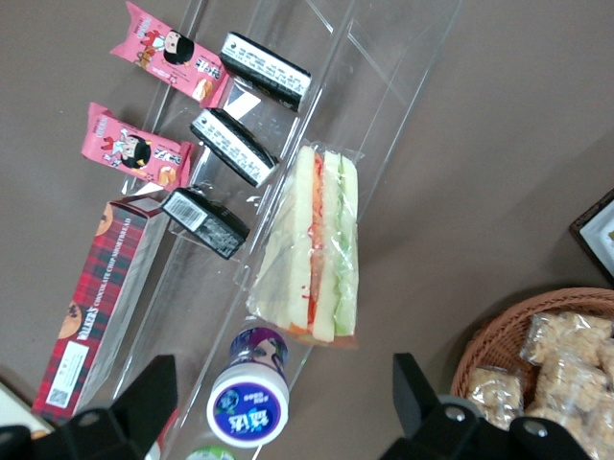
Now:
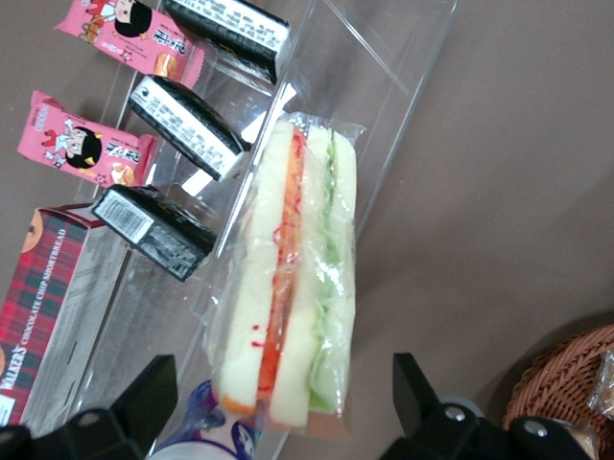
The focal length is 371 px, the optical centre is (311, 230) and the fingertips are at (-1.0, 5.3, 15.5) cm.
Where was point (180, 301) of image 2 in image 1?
[215, 274]
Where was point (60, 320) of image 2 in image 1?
[124, 288]
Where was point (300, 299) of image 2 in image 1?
[327, 271]
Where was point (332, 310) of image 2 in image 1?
[345, 278]
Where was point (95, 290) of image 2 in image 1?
[144, 265]
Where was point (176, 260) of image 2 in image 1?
[223, 244]
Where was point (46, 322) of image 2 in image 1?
[114, 289]
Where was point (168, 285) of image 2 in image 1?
[207, 262]
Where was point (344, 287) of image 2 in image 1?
[352, 264]
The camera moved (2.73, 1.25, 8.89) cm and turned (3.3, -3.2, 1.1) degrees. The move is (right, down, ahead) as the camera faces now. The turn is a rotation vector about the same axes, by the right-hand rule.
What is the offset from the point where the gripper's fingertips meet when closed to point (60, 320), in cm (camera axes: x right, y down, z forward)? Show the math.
Match in image 1: (124, 288)
Lens distortion: small
Without the rotation = (124, 288) rotated by (-3.3, 3.2, -1.1) degrees = (149, 312)
Shift in x = 149 − 60 = 89 px
Pixels from centre = 149 − 311 = -162 px
Depth = (focal length × move right − pixels from centre × move ahead) / shift = (371 × 2.73 − (-162) × 8.89) / 89 = (1012.83 − (-1440.18)) / 89 = 2453.01 / 89 = 27.6 cm
Right of the camera ≈ -18.9 cm
Down from the camera ≈ 6.8 cm
Offset = (right, down, depth) − fingertips = (-18.9, 6.8, 27.6) − (-1.0, 5.3, 15.5) = (-17.9, 1.5, 12.1) cm
Would the fingertips close on that exact spot? no
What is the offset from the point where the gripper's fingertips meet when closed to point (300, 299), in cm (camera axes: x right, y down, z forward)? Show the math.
Match in image 1: (327, 271)
Lens distortion: small
Without the rotation = (327, 271) rotated by (-3.3, 3.2, -1.1) degrees = (349, 292)
Shift in x = 349 − 300 = 49 px
Pixels from centre = 349 − 311 = 38 px
Depth = (focal length × move right − pixels from centre × move ahead) / shift = (371 × 2.73 − 38 × 8.89) / 49 = (1012.83 − 337.82) / 49 = 675.01 / 49 = 13.8 cm
Right of the camera = (x − centre x) × depth / focal length = (300 − 311) × 13.8 / 371 = -0.4 cm
Down from the camera = (y − centre y) × depth / focal length = (299 − 230) × 13.8 / 371 = 2.6 cm
Offset = (right, down, depth) − fingertips = (-0.4, 2.6, 13.8) − (-1.0, 5.3, 15.5) = (0.6, -2.7, -1.7) cm
Would the fingertips close on that exact spot? no
